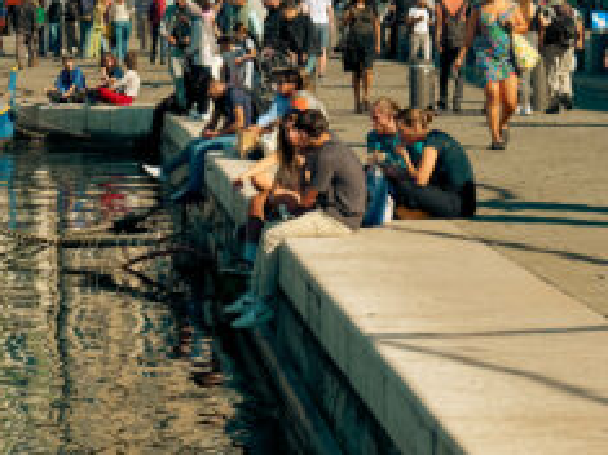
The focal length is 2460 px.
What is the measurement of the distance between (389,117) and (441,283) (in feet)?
13.4

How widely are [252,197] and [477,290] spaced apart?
220 inches

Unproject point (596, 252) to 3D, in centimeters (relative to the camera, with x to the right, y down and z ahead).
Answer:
(165, 14, 1394)

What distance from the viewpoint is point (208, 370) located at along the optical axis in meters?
15.1

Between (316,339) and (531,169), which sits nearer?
(316,339)

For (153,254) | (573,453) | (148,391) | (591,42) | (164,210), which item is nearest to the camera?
(573,453)

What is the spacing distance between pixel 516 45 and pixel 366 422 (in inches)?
534

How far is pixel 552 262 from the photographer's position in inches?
529

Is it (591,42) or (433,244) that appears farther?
(591,42)

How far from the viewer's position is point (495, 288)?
1207cm

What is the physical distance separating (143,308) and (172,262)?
2837 millimetres

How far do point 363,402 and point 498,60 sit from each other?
12.3 metres

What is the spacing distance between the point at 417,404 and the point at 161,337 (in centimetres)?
786

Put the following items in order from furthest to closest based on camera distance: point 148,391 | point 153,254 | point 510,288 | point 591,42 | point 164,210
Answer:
point 591,42 > point 164,210 > point 153,254 > point 148,391 > point 510,288

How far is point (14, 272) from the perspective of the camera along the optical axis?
20.1 m

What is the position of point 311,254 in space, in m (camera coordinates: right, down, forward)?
(0.04, 0.15, 13.57)

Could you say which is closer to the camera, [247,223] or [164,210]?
[247,223]

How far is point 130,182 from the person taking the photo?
95.1 feet

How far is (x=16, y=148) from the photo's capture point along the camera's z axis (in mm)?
34112

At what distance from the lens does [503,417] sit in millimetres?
8404

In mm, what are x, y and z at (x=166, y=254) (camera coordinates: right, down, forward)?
(-1146, 227, 20603)

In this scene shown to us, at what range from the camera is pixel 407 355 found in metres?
9.72

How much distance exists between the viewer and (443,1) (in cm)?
2963
